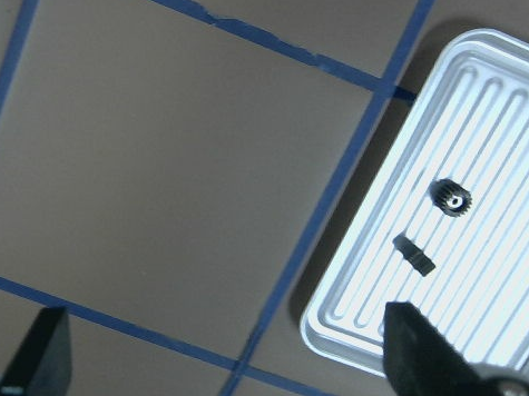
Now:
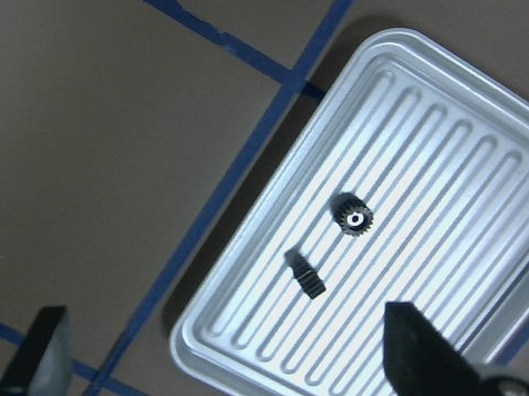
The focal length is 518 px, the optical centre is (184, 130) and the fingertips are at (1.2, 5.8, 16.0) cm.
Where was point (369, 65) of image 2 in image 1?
[451, 64]
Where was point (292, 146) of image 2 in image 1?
[390, 145]
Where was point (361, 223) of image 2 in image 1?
[461, 204]
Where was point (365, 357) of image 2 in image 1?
[476, 324]
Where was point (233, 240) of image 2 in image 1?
[346, 233]
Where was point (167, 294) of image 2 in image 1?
[291, 287]
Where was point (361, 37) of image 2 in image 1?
[442, 41]
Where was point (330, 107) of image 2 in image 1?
[421, 106]
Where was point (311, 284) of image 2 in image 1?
[422, 263]
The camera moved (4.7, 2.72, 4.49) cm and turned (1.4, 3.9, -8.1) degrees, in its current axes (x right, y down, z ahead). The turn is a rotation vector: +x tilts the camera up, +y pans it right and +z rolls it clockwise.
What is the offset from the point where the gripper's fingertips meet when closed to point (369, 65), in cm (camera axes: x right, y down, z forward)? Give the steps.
Match in image 1: (451, 64)
Lens distortion: small
Without the rotation = (451, 64) rotated by (-1.4, -3.9, 8.1) degrees = (413, 113)
Shift in y = 113 − 65 = 48 px
Pixels from centre = 113 − 130 = -17 px
Depth = (focal length × move down − pixels from centre × move ahead) ÷ shift = (518 × 2.72 − (-17) × 4.49) ÷ 48 = (1408.96 − (-76.33)) ÷ 48 = 1485.29 ÷ 48 = 30.9 cm
Right of the camera = (x − centre x) × depth ÷ focal length = (369 − 184) × 30.9 ÷ 518 = 11.0 cm
Down from the camera = (y − centre y) × depth ÷ focal length = (65 − 130) × 30.9 ÷ 518 = -3.9 cm
Offset = (right, down, depth) − fingertips = (11.0, -3.9, 30.9) − (1.2, 5.8, 16.0) = (9.8, -9.7, 14.9) cm
If I closed now, would that point be between the fingertips? no
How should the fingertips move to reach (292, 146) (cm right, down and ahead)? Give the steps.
Match in image 1: (390, 145)
Lens distortion: small
Without the rotation = (390, 145) rotated by (-1.4, -3.9, 8.1) degrees = (346, 183)
Shift in x = 346 − 292 = 54 px
Pixels from centre = 346 − 184 = 162 px
Depth = (focal length × move right − pixels from centre × move ahead) ÷ shift = (518 × 4.7 − 162 × 4.49) ÷ 54 = (2434.6 − 727.38) ÷ 54 = 1707.22 ÷ 54 = 31.6 cm
Right of the camera = (x − centre x) × depth ÷ focal length = (292 − 184) × 31.6 ÷ 518 = 6.6 cm
Down from the camera = (y − centre y) × depth ÷ focal length = (146 − 130) × 31.6 ÷ 518 = 1.0 cm
Offset = (right, down, depth) − fingertips = (6.6, 1.0, 31.6) − (1.2, 5.8, 16.0) = (5.4, -4.8, 15.6) cm
If I closed now, would that point be between the fingertips? no
